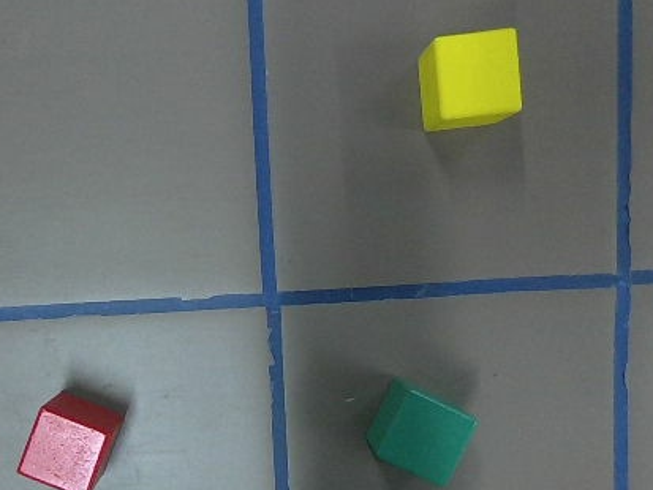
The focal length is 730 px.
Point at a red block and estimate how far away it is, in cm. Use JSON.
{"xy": [75, 432], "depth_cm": 47.2}
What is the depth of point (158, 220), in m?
0.50
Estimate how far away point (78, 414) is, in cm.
48.3
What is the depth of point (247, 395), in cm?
51.7
